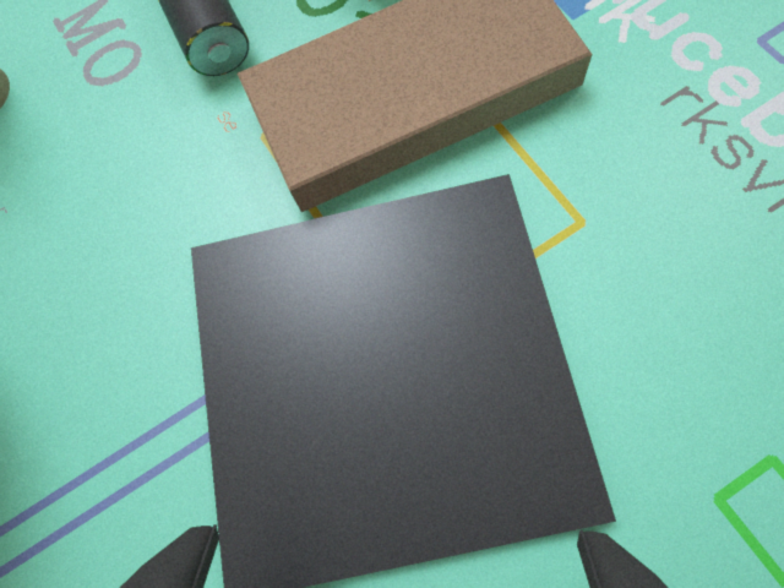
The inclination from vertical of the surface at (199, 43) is 1°.
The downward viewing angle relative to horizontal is 71°.
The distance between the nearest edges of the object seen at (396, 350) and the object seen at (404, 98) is 0.4 cm.
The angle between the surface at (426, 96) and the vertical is 90°.
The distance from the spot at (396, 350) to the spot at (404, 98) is 7.3 cm.
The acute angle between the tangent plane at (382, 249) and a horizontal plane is 0°.
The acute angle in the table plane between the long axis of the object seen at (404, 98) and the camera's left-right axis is 24°.
